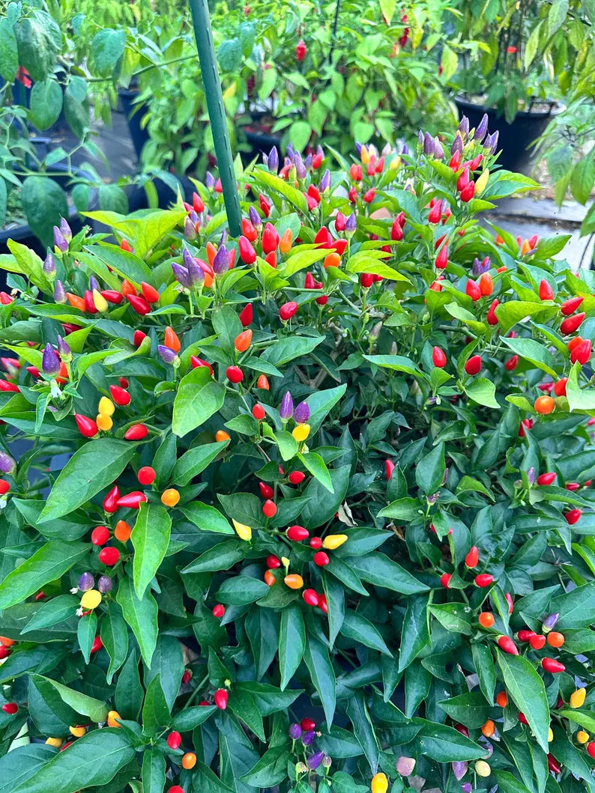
### Between the surface at 273,414 and the black plastic pot @ 511,132, what's closest to the camera?
the surface at 273,414

### Need depth of the surface at 551,505 from the camera. No need to be exact.
approx. 97 centimeters

### Who's closer to the camera, the surface at 22,26 or the surface at 174,606?
the surface at 174,606

### How far is the black plastic pot @ 511,132 located from the surface at 174,606? No need to be exact.
approx. 204 centimeters

